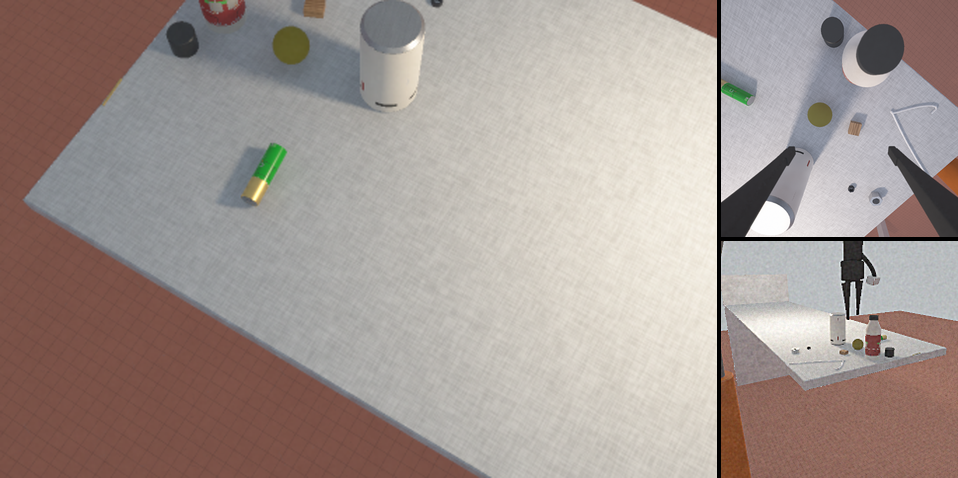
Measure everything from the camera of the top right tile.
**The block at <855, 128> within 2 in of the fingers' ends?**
no

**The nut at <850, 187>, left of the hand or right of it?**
right

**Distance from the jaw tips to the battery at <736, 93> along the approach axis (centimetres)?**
approximately 11 cm

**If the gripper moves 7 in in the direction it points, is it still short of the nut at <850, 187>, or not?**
no

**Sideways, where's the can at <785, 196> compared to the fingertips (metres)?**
0.07 m to the left

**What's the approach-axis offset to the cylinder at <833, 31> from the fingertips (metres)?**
approximately 0.10 m

